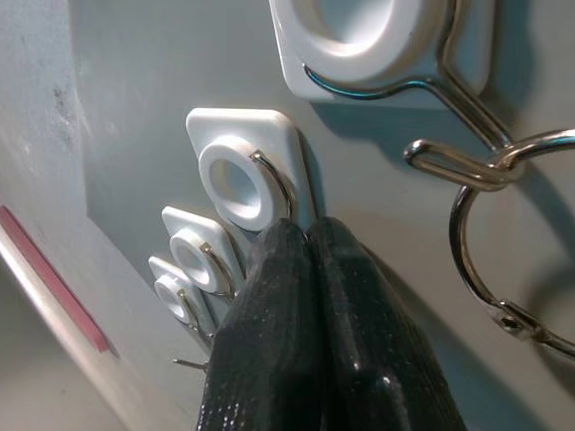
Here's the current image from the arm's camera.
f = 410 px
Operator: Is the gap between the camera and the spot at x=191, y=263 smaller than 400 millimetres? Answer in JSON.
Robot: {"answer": true}
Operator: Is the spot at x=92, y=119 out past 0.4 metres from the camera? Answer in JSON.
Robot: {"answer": false}
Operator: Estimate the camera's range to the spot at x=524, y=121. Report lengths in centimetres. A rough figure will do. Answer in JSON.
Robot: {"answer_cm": 7}
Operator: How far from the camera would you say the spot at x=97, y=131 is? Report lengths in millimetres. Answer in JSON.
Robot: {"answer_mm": 198}
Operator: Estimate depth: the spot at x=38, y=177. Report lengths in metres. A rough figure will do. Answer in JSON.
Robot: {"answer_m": 0.35}
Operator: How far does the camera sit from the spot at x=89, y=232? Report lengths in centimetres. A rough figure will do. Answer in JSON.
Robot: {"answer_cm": 31}
